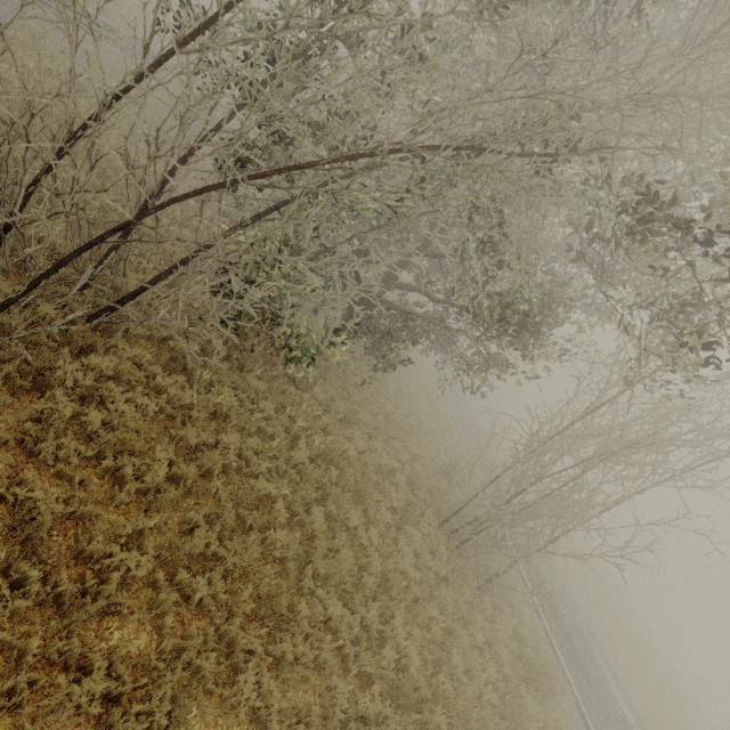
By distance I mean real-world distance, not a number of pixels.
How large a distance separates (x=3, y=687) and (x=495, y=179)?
22.4ft

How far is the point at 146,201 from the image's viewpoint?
6.09 metres

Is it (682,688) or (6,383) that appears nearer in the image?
(6,383)

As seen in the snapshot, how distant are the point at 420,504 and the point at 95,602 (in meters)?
10.5

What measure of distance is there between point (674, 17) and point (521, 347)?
1000 centimetres

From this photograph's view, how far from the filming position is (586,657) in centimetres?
1518

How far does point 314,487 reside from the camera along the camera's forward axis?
9289 millimetres

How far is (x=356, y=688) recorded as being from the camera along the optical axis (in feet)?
21.3

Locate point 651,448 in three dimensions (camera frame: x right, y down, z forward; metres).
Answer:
(8.45, 2.47, 10.76)

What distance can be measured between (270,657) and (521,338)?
8.24 m

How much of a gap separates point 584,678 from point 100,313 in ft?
64.0

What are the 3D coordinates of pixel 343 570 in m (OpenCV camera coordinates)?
(-0.42, 4.09, 7.25)

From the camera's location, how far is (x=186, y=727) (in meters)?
4.38

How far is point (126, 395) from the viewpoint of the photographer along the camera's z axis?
249 inches

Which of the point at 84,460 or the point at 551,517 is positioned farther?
the point at 551,517

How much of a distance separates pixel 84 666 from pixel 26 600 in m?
1.03

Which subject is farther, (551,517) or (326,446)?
(551,517)

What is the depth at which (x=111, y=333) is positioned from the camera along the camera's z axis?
7.40m

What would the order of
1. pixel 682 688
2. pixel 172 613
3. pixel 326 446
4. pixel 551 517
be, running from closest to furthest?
pixel 172 613, pixel 326 446, pixel 551 517, pixel 682 688

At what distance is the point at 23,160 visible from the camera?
3.39 meters

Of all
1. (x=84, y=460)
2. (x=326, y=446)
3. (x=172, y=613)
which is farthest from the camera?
(x=326, y=446)

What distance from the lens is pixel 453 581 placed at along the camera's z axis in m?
10.9
